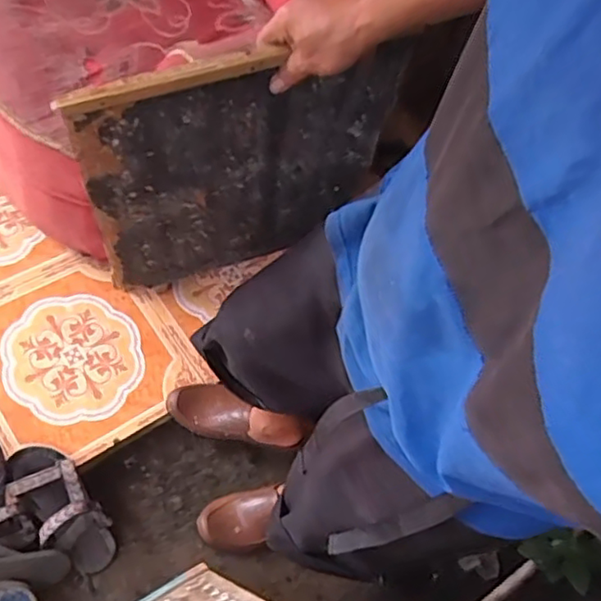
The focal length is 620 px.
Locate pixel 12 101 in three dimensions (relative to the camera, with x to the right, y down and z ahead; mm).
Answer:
(-483, -333, 1005)

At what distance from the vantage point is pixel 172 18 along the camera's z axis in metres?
1.164

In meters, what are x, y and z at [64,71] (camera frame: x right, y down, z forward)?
(-0.409, -0.394, 1.050)

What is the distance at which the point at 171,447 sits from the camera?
4.172 feet

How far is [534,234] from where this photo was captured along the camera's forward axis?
298mm

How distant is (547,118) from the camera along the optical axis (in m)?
0.274

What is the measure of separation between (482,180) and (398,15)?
31.4 cm

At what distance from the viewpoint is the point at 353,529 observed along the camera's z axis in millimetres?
715

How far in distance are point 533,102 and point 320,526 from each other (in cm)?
61.0

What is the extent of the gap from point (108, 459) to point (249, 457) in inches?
11.41

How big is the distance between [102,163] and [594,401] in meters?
0.578

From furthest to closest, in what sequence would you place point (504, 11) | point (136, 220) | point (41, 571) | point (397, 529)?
point (41, 571)
point (136, 220)
point (397, 529)
point (504, 11)

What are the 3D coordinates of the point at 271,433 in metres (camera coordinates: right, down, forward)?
(-0.057, 0.252, 1.172)

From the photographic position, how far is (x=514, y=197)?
0.302 m

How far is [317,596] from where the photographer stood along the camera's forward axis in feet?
3.968

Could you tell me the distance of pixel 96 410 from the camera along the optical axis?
3.889 ft

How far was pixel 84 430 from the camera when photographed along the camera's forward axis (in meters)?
1.160

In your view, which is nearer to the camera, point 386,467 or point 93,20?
point 386,467

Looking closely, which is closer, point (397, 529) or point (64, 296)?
point (397, 529)

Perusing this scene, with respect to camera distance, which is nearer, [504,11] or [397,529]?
[504,11]

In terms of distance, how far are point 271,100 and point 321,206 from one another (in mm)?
272

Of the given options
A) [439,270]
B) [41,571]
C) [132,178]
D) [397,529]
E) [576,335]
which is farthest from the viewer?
[41,571]

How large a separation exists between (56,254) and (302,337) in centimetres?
78.3
